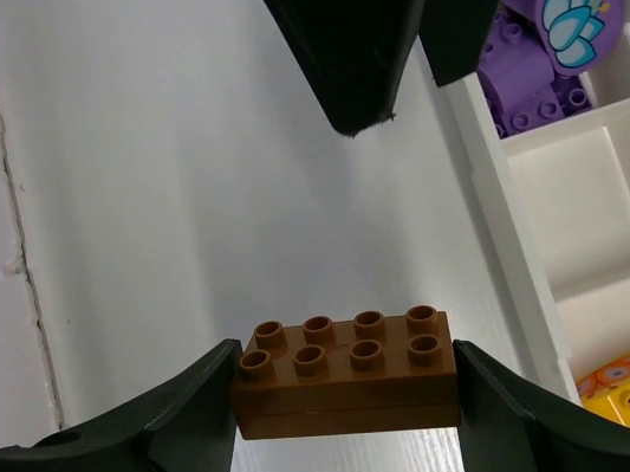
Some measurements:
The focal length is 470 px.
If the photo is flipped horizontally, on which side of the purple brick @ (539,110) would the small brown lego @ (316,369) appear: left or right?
right
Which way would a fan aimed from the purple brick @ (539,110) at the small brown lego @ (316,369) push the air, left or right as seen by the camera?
left
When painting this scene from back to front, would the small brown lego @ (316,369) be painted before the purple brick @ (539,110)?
no
